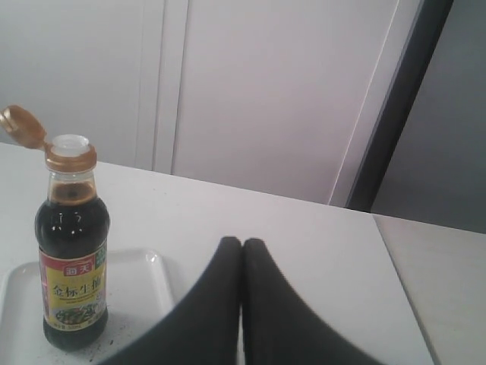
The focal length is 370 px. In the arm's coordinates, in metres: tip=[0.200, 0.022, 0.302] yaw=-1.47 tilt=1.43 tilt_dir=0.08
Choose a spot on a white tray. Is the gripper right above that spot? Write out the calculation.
White tray: at (145, 281)
Going straight down, the gripper lands: below the picture
Offset right in the picture ≈ -0.092 m
Offset up in the picture ≈ 0.287 m
Picture right, in the arm's axes = (cos(yaw), sin(yaw)) = (cos(-1.47), sin(-1.47)) = (0.101, -0.995)
Picture up, in the arm's axes = (-sin(yaw), cos(yaw)) = (0.995, 0.101)
Move = offset right * picture right + offset up * picture up = -0.092 * (0.101, -0.995) + 0.287 * (0.995, 0.101) = (0.276, 0.121) m
New position = tip + move = (0.200, 0.022) + (0.276, 0.121) = (0.476, 0.143) m
Length of the move = sqrt(0.276^2 + 0.121^2) = 0.301 m
Lined up (within 0.02 m)? 0.301 >= 0.02, so no
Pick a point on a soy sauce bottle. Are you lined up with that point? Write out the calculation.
Soy sauce bottle: at (72, 258)
Going straight down, the gripper lands: below the picture
Offset right in the picture ≈ -0.137 m
Offset up in the picture ≈ 0.181 m
Picture right, in the arm's axes = (cos(yaw), sin(yaw)) = (cos(-1.47), sin(-1.47)) = (0.101, -0.995)
Picture up, in the arm's axes = (-sin(yaw), cos(yaw)) = (0.995, 0.101)
Move = offset right * picture right + offset up * picture up = -0.137 * (0.101, -0.995) + 0.181 * (0.995, 0.101) = (0.166, 0.155) m
New position = tip + move = (0.200, 0.022) + (0.166, 0.155) = (0.366, 0.177) m
Length of the move = sqrt(0.166^2 + 0.155^2) = 0.227 m
Lined up (within 0.02 m)? 0.227 >= 0.02, so no
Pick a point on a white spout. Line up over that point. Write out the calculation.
White spout: at (71, 144)
Going straight down, the gripper lands: below the picture
Offset right in the picture ≈ -0.140 m
Offset up in the picture ≈ 0.211 m
Picture right, in the arm's axes = (cos(yaw), sin(yaw)) = (cos(-1.47), sin(-1.47)) = (0.101, -0.995)
Picture up, in the arm's axes = (-sin(yaw), cos(yaw)) = (0.995, 0.101)
Move = offset right * picture right + offset up * picture up = -0.140 * (0.101, -0.995) + 0.211 * (0.995, 0.101) = (0.196, 0.161) m
New position = tip + move = (0.200, 0.022) + (0.196, 0.161) = (0.396, 0.183) m
Length of the move = sqrt(0.196^2 + 0.161^2) = 0.254 m
Lined up before the move (within 0.02 m)? 0.254 >= 0.02, so no
